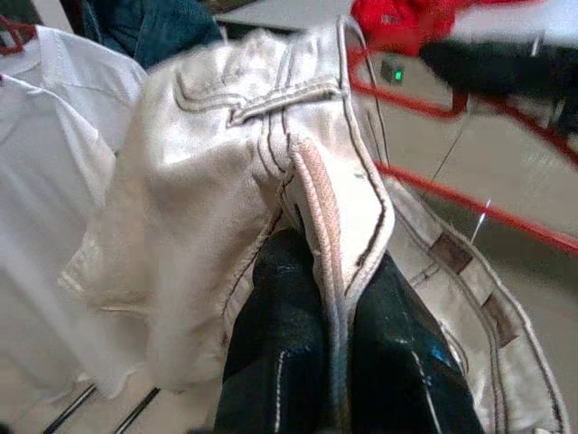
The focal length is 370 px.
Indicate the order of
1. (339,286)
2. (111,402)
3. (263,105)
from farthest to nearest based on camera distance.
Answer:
1. (111,402)
2. (263,105)
3. (339,286)

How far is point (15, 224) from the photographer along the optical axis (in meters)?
0.546

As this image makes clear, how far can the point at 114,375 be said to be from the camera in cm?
85.1

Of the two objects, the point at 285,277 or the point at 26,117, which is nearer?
the point at 285,277

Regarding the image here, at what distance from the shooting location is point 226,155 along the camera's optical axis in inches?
4.29

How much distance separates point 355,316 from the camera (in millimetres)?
61

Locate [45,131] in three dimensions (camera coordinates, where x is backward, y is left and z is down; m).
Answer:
(-0.462, 0.317, -0.113)

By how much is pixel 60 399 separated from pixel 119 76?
0.812 metres

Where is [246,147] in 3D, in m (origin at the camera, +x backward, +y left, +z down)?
(-0.106, 0.014, -0.021)

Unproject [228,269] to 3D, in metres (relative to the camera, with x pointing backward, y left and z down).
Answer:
(-0.117, 0.021, 0.016)

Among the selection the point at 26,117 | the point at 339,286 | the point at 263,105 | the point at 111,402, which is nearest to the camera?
the point at 339,286

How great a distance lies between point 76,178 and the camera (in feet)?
1.679

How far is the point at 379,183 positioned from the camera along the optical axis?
85mm

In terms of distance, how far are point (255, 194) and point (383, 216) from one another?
0.042 meters

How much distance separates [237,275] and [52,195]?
537 millimetres

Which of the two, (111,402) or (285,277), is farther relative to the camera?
(111,402)

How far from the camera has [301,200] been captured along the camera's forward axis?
0.074m

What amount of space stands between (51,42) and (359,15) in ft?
1.539

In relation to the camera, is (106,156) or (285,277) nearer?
(285,277)

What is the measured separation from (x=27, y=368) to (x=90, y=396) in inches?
7.63

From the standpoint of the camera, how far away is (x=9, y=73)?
0.470 meters

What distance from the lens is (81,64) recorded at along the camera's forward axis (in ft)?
1.593

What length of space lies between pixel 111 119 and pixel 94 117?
2.3cm
